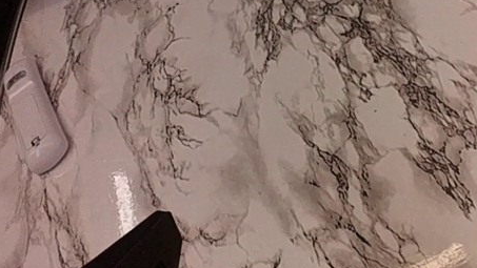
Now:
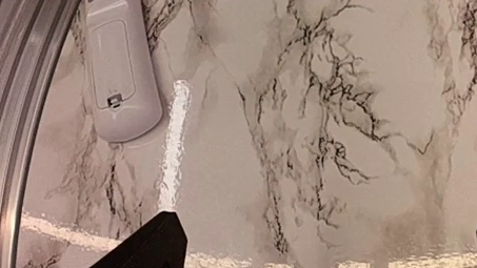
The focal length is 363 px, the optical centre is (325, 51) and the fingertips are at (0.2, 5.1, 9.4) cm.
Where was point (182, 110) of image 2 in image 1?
[81, 139]
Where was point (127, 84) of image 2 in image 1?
[41, 129]
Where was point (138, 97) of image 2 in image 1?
[50, 135]
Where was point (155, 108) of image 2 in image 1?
[62, 141]
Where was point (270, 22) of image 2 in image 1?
[125, 67]
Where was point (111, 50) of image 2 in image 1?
[28, 113]
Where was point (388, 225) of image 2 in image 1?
[221, 168]
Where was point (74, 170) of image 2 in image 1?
[21, 202]
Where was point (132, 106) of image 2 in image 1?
[48, 144]
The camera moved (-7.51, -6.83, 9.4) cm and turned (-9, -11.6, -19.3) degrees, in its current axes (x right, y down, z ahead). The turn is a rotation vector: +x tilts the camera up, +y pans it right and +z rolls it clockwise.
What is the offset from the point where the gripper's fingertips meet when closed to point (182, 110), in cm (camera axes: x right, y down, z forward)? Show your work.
Same point in image 1: (81, 139)
Lens distortion: noticeable, but triangulation still works here
Corrected for the turn = (81, 139) rotated by (9, 11.6, 19.3) degrees = (172, 11)
Shift in y = 11 - 110 = -99 px
Pixels from centre = 11 - 51 = -40 px
Depth = (focal length · move down - pixels from centre · move ahead) / shift = (363 · (-6.83) - (-40) · 9.4) / (-99) = (-2479.29 - (-376)) / (-99) = -2103.29 / (-99) = 21.2 cm
Right of the camera ≈ -8.9 cm
Down from the camera ≈ 3.7 cm
Offset = (right, down, depth) - fingertips = (-8.9, 3.7, 21.2) - (0.2, 5.1, 9.4) = (-9.1, -1.4, 11.8) cm
Between the fingers? no
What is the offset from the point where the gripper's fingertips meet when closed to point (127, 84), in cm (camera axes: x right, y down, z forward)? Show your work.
Same point in image 1: (41, 129)
Lens distortion: too large to triangulate
Depth by eye ≈ 18.9 cm
Right of the camera ≈ -11.5 cm
Down from the camera ≈ 1.9 cm
Offset = (right, down, depth) - fingertips = (-11.5, 1.9, 18.9) - (0.2, 5.1, 9.4) = (-11.7, -3.2, 9.5) cm
Between the fingers? no
